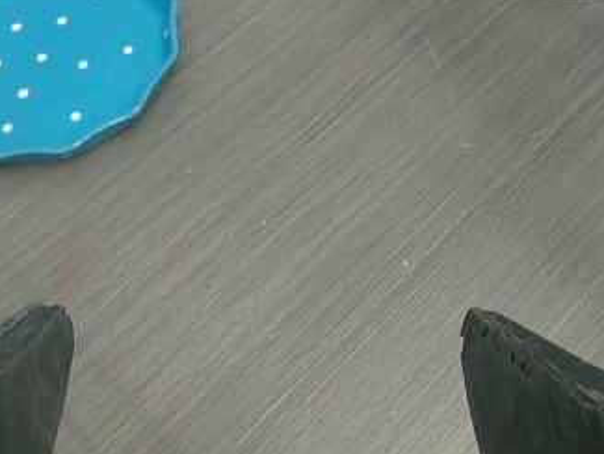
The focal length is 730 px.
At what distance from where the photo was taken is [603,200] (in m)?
0.46

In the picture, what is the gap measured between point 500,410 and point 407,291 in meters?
0.31

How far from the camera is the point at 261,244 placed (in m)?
0.45

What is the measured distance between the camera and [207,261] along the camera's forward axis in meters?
0.45

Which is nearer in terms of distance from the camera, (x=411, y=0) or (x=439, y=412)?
(x=439, y=412)

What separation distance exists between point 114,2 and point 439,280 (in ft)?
1.02

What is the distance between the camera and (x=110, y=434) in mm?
398

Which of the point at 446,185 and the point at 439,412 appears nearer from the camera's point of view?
the point at 439,412

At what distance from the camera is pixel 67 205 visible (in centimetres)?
46.8

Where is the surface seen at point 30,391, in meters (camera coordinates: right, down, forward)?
(-0.046, 0.028, 0.122)

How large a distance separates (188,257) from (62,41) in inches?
7.76

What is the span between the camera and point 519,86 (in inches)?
19.80

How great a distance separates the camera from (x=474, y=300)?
43.0 cm

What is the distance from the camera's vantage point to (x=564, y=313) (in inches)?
16.74

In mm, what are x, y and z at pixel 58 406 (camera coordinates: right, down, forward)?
(-47, 35, 140)

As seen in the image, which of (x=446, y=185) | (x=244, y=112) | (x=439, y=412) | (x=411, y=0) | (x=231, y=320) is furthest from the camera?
(x=411, y=0)

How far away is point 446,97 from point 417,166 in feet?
0.20

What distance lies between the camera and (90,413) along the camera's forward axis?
0.40 metres

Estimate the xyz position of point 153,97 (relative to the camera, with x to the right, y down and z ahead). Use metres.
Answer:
(-0.103, -0.090, 0.506)

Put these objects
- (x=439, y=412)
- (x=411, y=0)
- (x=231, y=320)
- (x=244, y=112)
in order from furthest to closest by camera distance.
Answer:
1. (x=411, y=0)
2. (x=244, y=112)
3. (x=231, y=320)
4. (x=439, y=412)

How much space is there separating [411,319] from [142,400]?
0.16m

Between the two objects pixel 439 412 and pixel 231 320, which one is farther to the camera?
pixel 231 320

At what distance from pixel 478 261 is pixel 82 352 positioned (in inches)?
9.47
